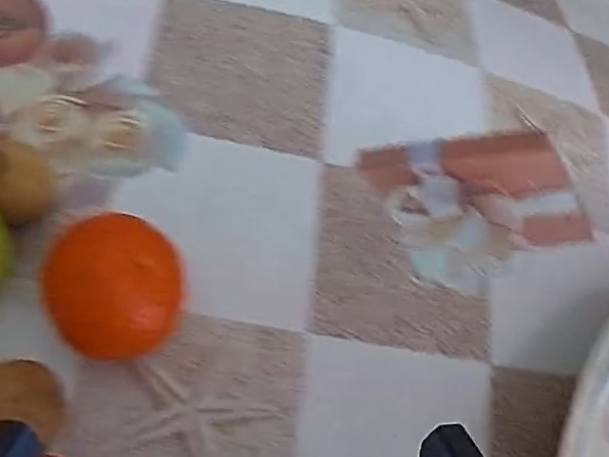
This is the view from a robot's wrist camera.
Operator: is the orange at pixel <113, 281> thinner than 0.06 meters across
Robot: yes
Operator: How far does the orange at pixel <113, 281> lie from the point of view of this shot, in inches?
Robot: approximately 6 inches
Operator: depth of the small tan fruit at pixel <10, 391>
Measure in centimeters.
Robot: approximately 15 centimeters
